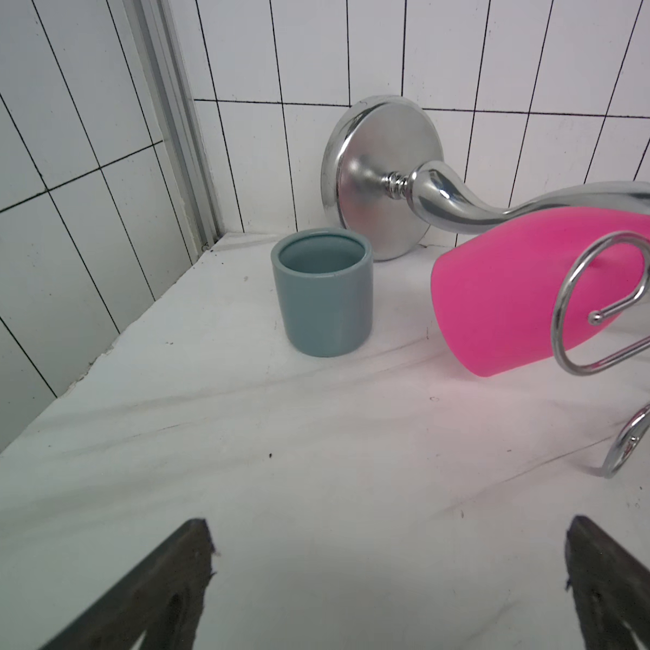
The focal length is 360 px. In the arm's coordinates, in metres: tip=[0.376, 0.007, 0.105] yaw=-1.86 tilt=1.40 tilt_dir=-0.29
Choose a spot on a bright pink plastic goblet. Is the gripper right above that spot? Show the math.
Bright pink plastic goblet: at (523, 286)
Where the gripper would land: (368, 648)
Gap right in the image ~ 0.074 m
Gap up in the image ~ 0.109 m
Image right, in the arm's axes = (cos(yaw), sin(yaw)) = (cos(-1.86), sin(-1.86)) = (-0.285, -0.958)
Image up, in the arm's axes = (-sin(yaw), cos(yaw)) = (0.958, -0.285)
Move = gap right * image right + gap up * image up = 0.074 * (-0.285, -0.958) + 0.109 * (0.958, -0.285) = (0.083, -0.102) m
Goal = tip + move = (0.376, 0.007) + (0.083, -0.102) = (0.459, -0.095) m
Length of the move = sqrt(0.083**2 + (-0.102)**2) = 0.132 m
Lined up (within 0.02 m)? 0.132 >= 0.02, so no
